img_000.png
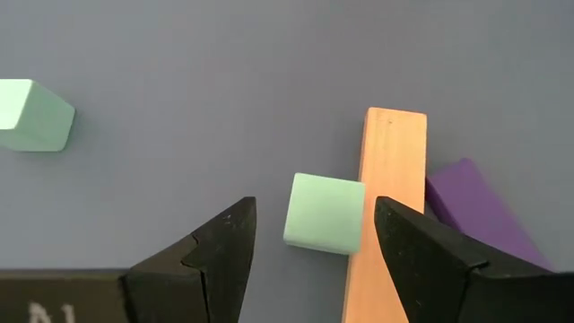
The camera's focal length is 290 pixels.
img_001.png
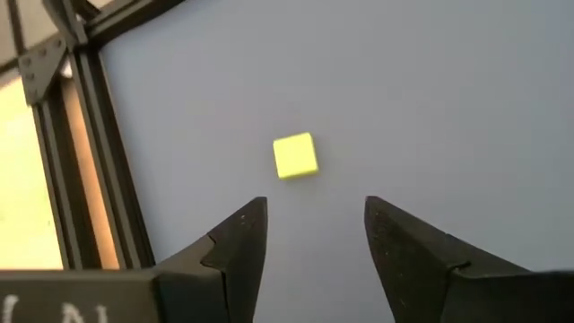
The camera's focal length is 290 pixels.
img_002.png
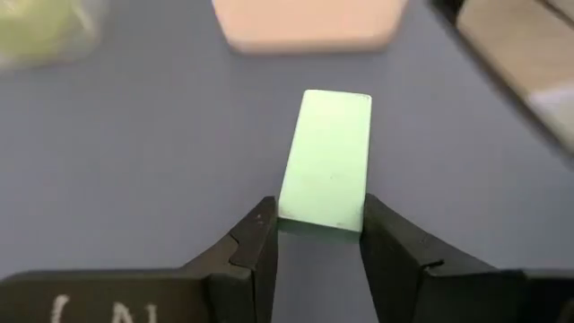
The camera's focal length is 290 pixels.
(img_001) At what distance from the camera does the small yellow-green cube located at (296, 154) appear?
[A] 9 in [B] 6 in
[A]
